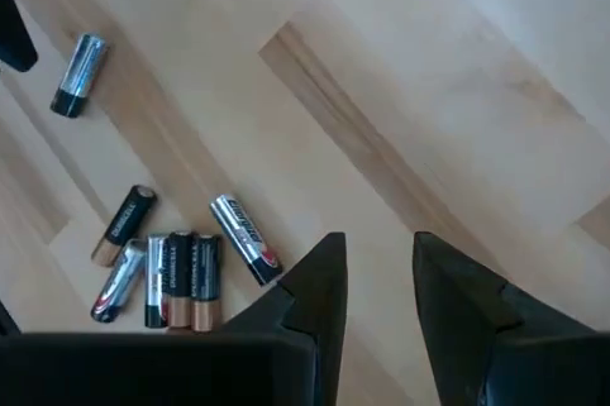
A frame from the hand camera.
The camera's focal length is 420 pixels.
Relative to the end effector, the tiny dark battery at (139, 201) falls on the left.
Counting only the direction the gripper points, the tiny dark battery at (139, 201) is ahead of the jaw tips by 4.1in.
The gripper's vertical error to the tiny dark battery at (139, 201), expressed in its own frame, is 1.2in down.
